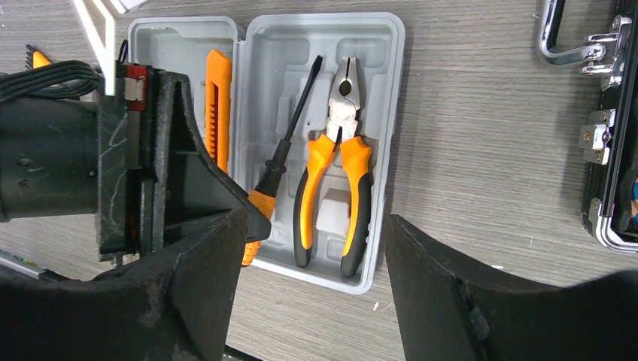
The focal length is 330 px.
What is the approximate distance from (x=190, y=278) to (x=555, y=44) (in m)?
0.230

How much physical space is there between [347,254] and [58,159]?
0.601ft

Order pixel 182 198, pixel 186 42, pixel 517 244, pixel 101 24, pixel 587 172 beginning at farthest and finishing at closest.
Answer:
pixel 186 42
pixel 517 244
pixel 587 172
pixel 182 198
pixel 101 24

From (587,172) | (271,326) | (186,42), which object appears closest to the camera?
(587,172)

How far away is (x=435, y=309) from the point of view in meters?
0.083

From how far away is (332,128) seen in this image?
236 millimetres

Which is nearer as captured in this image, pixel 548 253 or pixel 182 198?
pixel 182 198

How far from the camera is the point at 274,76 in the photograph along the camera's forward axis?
0.263 m

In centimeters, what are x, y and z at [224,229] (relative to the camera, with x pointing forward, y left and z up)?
(11.8, 3.5, -1.7)

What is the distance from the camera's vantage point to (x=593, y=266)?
20.8cm

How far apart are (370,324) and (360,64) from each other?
0.210 meters

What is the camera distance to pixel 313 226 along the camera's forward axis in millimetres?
263

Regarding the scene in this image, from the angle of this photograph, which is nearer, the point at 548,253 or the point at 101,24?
the point at 101,24

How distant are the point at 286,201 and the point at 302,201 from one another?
3.0 cm

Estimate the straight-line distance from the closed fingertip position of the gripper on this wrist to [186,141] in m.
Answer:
0.080

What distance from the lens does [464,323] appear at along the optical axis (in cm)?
6.7

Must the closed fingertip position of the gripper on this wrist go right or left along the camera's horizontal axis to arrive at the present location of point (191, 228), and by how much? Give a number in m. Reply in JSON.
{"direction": "left", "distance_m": 0.070}

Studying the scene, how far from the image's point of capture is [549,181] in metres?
0.210

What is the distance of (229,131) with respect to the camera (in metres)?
0.271

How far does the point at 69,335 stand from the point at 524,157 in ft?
0.791

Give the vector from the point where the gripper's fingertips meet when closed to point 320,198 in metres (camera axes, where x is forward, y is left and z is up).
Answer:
(0.107, -0.002, 0.003)

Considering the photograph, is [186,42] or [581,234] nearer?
[581,234]

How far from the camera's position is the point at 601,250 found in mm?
205

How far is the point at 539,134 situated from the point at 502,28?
0.236ft

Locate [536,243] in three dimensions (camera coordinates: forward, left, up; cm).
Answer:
(21.8, -14.6, -4.2)

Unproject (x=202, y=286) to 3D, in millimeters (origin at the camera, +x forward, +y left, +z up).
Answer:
(95, 35, -31)

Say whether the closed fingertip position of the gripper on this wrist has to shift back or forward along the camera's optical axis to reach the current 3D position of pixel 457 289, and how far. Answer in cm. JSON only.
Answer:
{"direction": "back", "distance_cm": 7.8}
